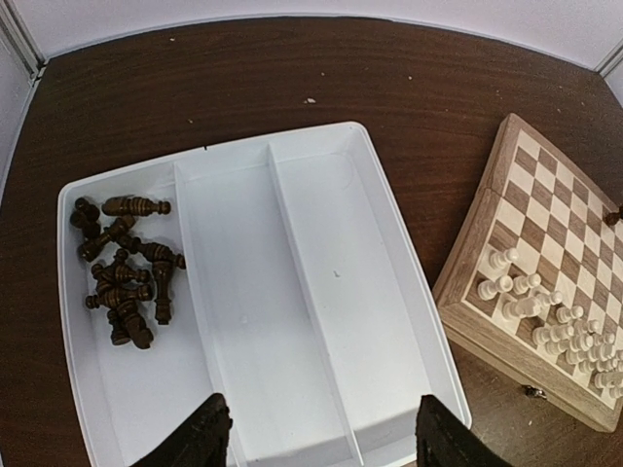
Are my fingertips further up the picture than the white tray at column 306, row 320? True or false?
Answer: false
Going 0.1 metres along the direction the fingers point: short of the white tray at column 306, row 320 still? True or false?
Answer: true
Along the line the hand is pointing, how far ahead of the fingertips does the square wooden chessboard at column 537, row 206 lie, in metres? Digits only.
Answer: 0.222
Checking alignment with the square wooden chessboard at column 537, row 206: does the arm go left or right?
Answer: right
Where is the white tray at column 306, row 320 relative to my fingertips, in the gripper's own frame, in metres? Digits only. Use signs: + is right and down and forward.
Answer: -0.014, 0.070, 0.137
